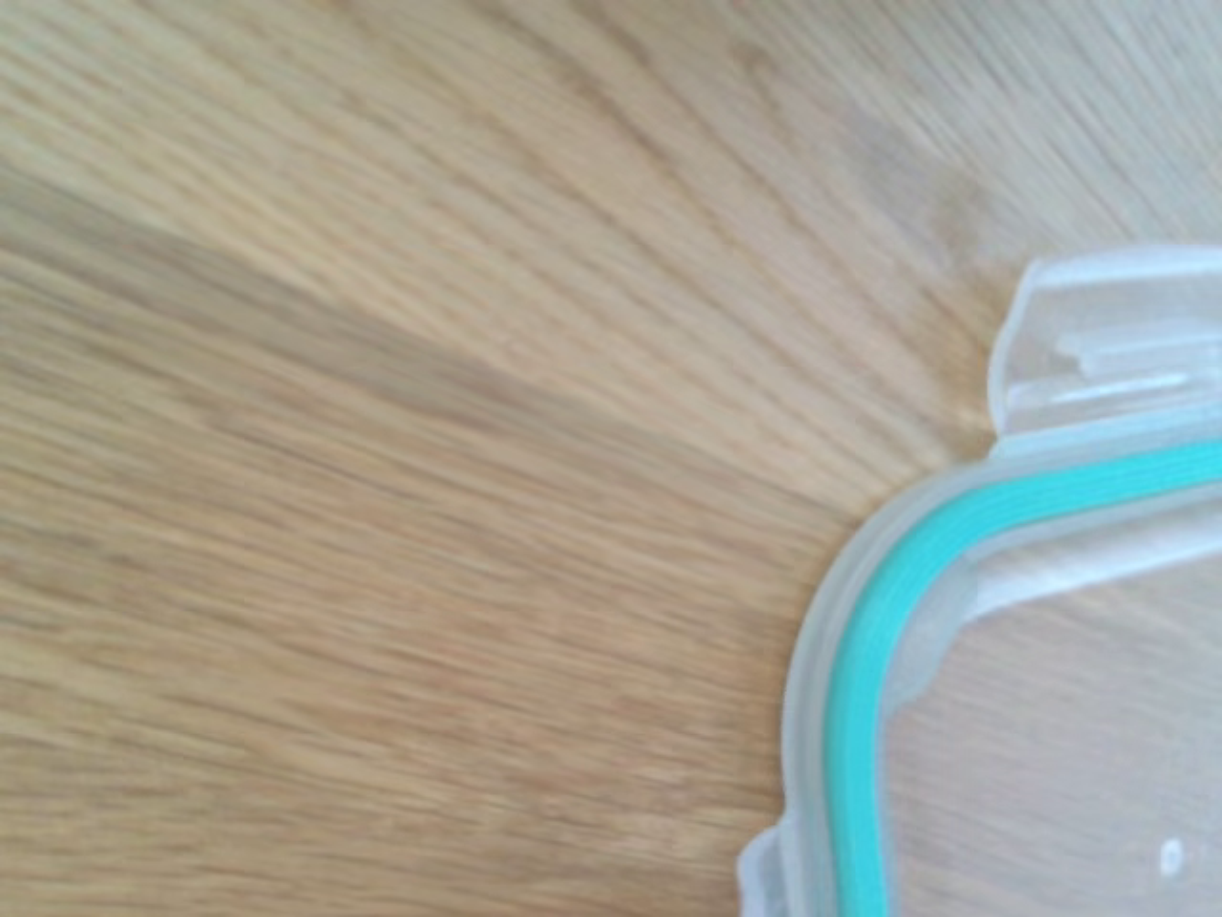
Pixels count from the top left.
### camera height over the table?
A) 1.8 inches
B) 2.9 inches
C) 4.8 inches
C

